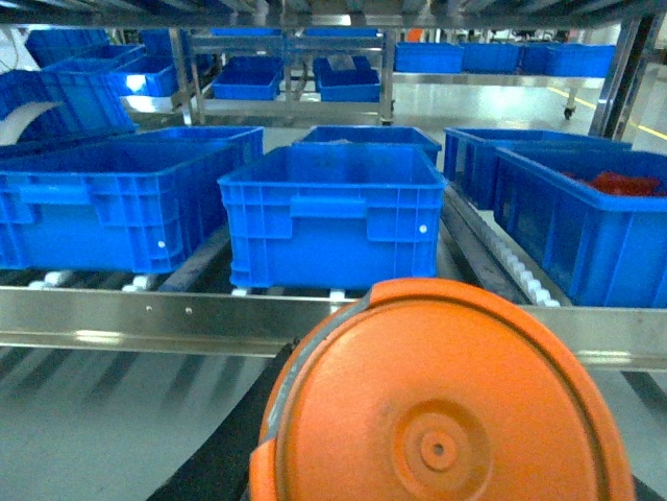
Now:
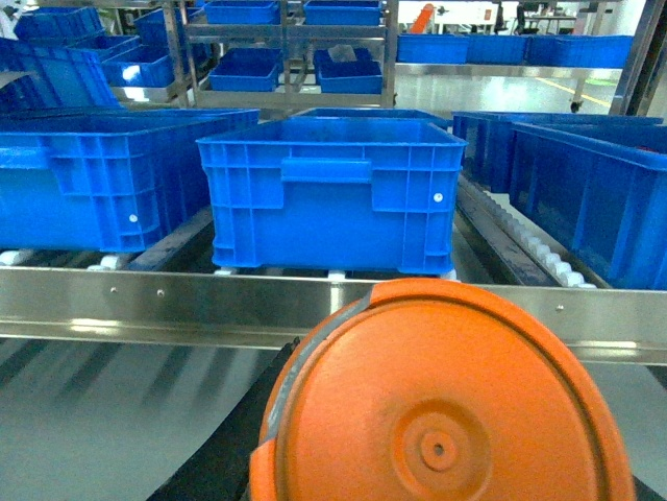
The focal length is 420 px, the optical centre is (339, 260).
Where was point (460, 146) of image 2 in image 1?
[441, 188]
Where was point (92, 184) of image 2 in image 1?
[127, 216]
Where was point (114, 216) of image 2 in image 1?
[145, 243]
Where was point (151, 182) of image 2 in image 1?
[176, 211]
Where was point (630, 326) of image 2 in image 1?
[582, 337]
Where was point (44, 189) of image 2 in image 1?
[85, 220]
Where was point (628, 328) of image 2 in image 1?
[582, 339]
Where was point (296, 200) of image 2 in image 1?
[302, 231]
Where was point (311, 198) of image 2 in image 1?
[315, 230]
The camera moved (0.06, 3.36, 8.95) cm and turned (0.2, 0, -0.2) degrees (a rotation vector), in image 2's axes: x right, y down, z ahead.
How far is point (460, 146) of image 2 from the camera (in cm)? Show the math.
Same point in image 1: (441, 188)
Lens distortion: small
With the camera's turn undone = (441, 188) rotated by (-0.2, 0, 0.2) degrees = (441, 190)
Disparity in y = 190 - 146 = 44 px
Pixels from centre = 190 - 260 = -70 px
Depth = (focal length * move down - pixels from centre * move ahead) / disparity = (420 * 3.36 - (-70) * 8.95) / 44 = (1411.2 - (-626.5)) / 44 = 2037.7 / 44 = 46.3 cm
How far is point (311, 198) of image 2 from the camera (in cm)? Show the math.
Same point in image 1: (315, 230)
Lens distortion: small
With the camera's turn undone = (315, 230) rotated by (-0.2, 0, 0.2) degrees = (315, 231)
Disparity in y = 231 - 198 = 33 px
Pixels from centre = 231 - 260 = -29 px
Depth = (focal length * move down - pixels from centre * move ahead) / disparity = (420 * 3.36 - (-29) * 8.95) / 33 = (1411.2 - (-259.55)) / 33 = 1670.75 / 33 = 50.6 cm
